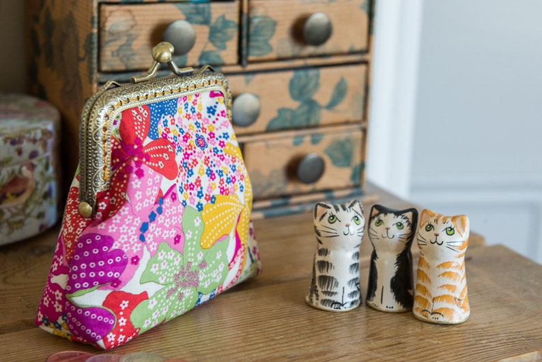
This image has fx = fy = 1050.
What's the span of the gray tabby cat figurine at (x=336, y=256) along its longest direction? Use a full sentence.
The estimate for the length of the gray tabby cat figurine at (x=336, y=256) is 4.2 cm.
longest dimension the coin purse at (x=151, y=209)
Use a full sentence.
Physically, the coin purse at (x=151, y=209) is about 10.9 cm in length.
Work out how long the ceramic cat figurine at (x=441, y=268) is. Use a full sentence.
The physical length of the ceramic cat figurine at (x=441, y=268) comes to roughly 4.2 cm.
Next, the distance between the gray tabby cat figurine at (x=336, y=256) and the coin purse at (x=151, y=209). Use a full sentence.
The actual distance between the gray tabby cat figurine at (x=336, y=256) and the coin purse at (x=151, y=209) is close to 7.7 cm.
